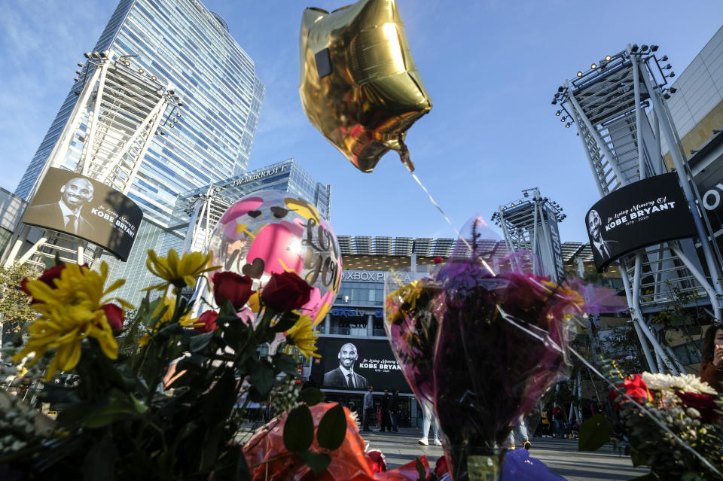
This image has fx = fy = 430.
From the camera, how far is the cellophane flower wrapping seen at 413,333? About 82.0cm.
